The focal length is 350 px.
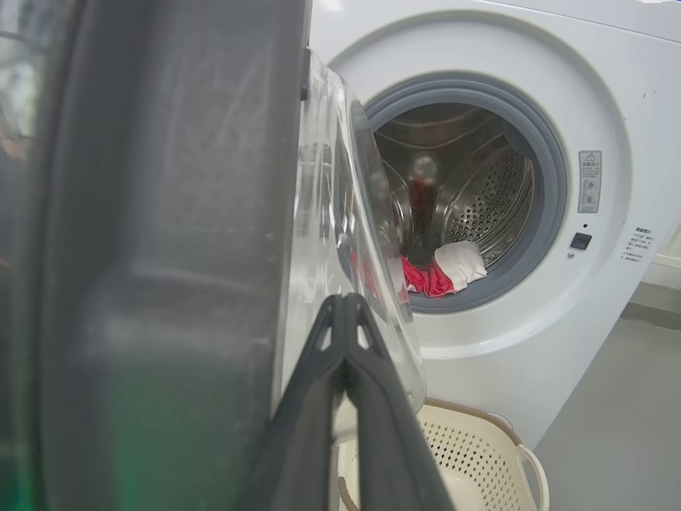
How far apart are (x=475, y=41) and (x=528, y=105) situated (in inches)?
3.87

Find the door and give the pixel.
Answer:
(159, 248)

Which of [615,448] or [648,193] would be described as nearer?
[648,193]

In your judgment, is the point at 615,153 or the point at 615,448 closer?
the point at 615,153

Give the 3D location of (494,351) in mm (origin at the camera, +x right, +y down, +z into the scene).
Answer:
(238, 149, 531)

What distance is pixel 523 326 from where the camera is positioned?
1.708 ft

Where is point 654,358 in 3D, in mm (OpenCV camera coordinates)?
(955, 313, 1006)

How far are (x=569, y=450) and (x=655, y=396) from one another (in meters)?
0.385

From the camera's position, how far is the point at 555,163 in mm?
421

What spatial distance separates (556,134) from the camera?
0.407 m

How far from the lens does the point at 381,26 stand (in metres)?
0.370

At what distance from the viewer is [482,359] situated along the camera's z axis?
542mm

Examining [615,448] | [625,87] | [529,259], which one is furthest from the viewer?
[615,448]

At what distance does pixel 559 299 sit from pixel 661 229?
15.3cm

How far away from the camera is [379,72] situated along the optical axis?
1.326 ft

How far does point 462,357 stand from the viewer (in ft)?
1.789

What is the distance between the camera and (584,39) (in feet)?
1.137

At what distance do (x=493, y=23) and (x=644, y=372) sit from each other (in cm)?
107.7
